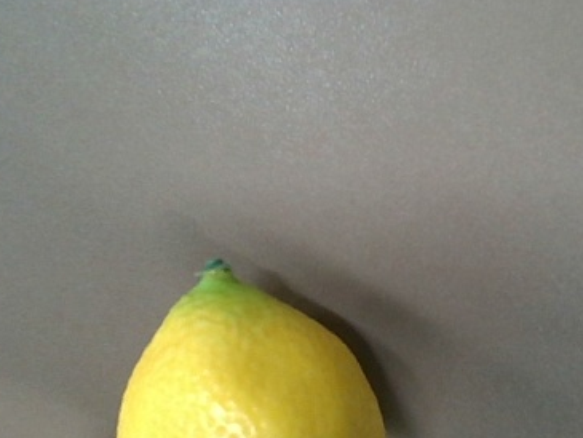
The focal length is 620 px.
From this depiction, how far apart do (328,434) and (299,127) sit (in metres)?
0.081

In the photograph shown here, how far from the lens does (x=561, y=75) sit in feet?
0.516

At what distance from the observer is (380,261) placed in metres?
0.169

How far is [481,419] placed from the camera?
0.553 feet

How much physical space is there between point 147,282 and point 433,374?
8.5cm

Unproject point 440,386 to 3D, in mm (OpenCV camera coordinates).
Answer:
(42, 47, 170)

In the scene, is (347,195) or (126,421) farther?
(347,195)

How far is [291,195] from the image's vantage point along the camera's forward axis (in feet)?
0.564

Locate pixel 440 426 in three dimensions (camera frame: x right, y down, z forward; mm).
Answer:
(43, 60, 171)

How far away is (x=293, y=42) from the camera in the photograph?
0.552ft

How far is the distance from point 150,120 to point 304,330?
7.3 cm

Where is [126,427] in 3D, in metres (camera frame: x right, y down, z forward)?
(-0.038, 0.048, 0.144)

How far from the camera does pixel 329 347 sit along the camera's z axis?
148 millimetres

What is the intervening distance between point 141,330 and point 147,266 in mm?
19

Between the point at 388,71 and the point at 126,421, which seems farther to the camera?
the point at 388,71

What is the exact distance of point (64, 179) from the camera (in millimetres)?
182

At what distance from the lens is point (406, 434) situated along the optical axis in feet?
0.566

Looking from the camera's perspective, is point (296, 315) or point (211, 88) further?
point (211, 88)

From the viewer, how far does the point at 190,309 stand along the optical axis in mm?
146

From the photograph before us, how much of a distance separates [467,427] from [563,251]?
0.057m

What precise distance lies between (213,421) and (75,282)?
7.5cm
